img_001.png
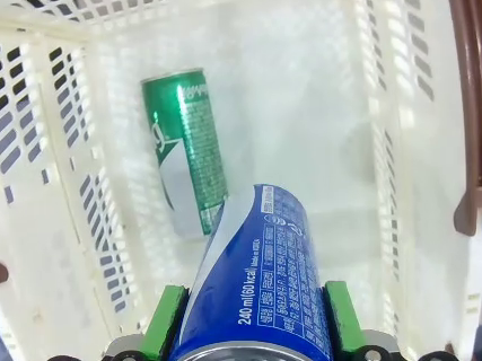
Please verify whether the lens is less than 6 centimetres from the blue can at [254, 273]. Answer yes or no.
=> No
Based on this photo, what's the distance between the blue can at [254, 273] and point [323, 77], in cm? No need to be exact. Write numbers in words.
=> Twenty-four centimetres
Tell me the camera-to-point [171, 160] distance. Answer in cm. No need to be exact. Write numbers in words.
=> Thirty-one centimetres
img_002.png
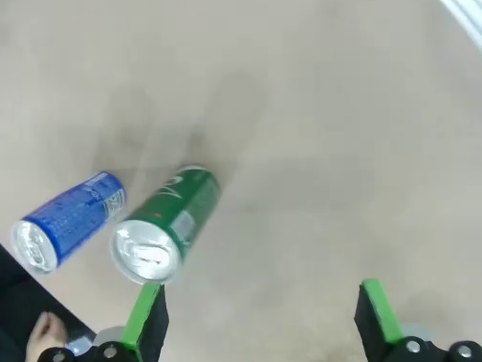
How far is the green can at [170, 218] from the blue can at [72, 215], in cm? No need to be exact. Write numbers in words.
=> Eleven centimetres
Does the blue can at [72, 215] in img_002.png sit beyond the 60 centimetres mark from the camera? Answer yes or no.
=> No
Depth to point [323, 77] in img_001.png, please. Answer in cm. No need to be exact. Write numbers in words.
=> Thirty-three centimetres
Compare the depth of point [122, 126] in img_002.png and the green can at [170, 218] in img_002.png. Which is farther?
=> Point [122, 126] in img_002.png
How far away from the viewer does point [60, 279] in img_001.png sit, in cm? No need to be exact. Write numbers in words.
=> Twenty-five centimetres
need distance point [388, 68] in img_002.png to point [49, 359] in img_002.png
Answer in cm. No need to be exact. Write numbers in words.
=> Thirty-one centimetres
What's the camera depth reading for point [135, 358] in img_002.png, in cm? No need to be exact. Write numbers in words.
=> Nine centimetres
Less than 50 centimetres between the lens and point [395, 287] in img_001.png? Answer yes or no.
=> Yes
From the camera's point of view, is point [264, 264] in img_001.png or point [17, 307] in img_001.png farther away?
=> Point [17, 307] in img_001.png
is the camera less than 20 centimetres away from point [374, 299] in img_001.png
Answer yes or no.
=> No
